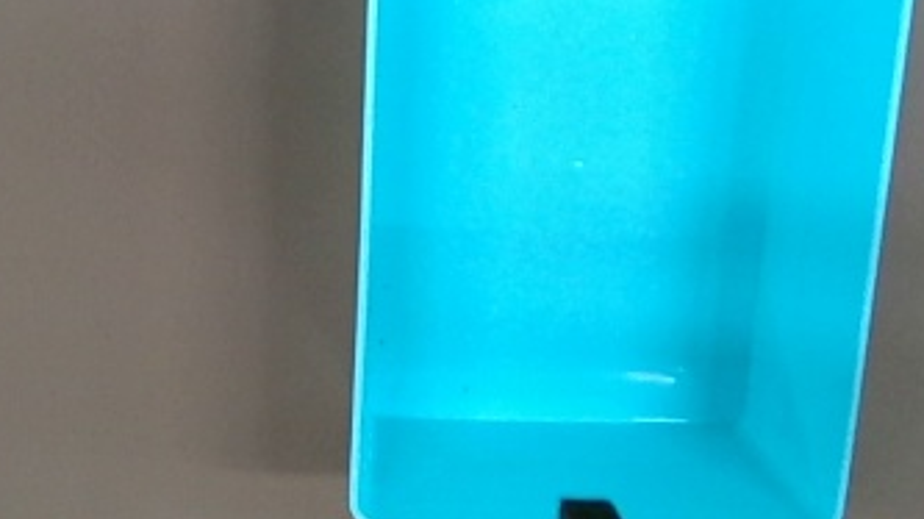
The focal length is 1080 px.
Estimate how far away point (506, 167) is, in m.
0.583
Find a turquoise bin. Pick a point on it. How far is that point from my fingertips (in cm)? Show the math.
Where the fingertips would meet: pixel (251, 517), depth ≈ 16.4 cm
Turquoise bin: pixel (634, 59), depth ≈ 57.2 cm
Forward = object depth − fingertip depth = 57.2 − 16.4 = 40.8 cm
Right of the fingertips ≈ 17.7 cm
Down from the fingertips ≈ -9.5 cm
Straight-line distance = √(forward² + right² + down²) = √(40.8² + 17.7² + (-9.5)²) = 45.5 cm
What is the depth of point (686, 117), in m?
0.578
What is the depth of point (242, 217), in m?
0.587
